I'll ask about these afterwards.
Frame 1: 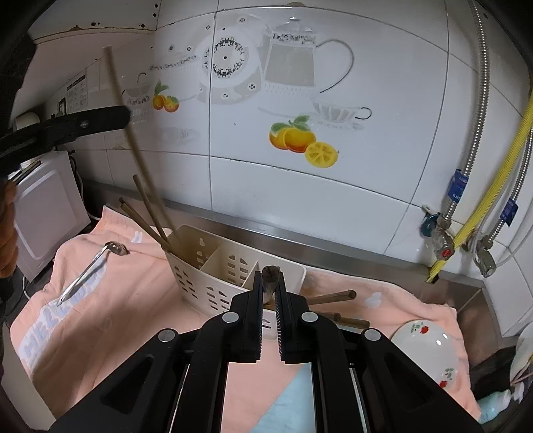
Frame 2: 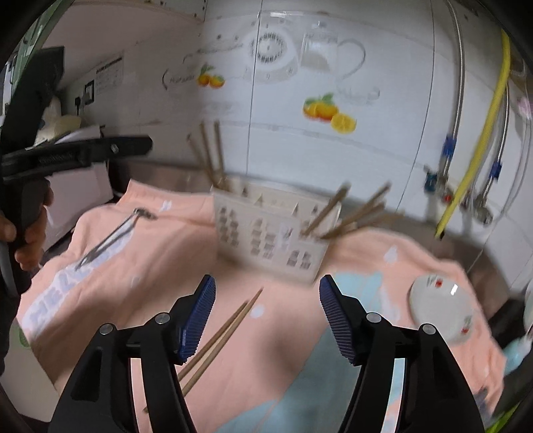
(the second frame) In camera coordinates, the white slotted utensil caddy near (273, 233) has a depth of 11.7 in.
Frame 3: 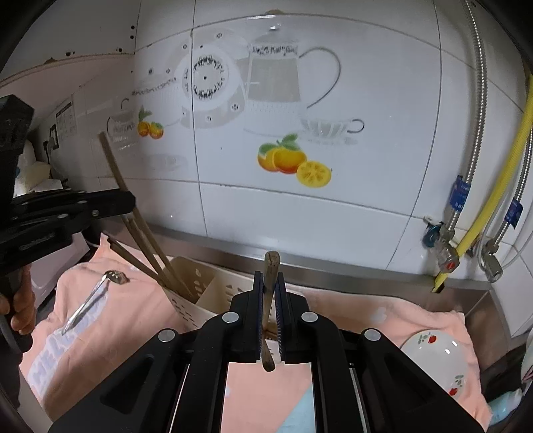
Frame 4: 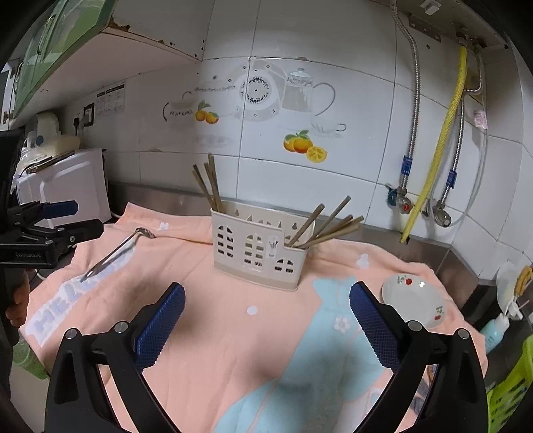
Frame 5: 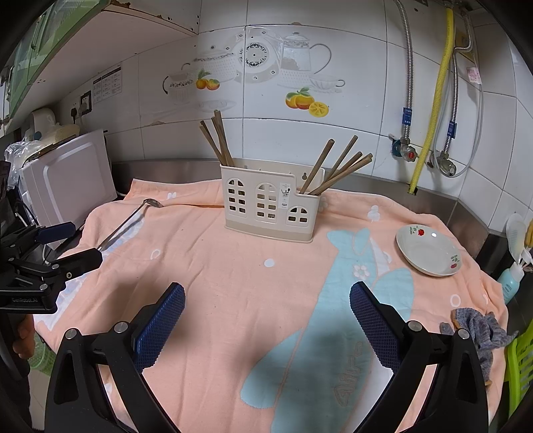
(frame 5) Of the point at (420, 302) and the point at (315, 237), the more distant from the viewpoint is the point at (315, 237).
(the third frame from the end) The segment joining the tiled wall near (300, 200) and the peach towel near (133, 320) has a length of 15.4 in.
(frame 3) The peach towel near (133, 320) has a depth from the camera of 12.6 in.
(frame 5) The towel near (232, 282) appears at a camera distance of 12.7 in.
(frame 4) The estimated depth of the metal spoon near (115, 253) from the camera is 16.4 in.
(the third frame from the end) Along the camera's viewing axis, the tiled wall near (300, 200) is 11.2 in out.
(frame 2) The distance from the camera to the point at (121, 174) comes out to 20.2 in.
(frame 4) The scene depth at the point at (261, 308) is 14.4 in.
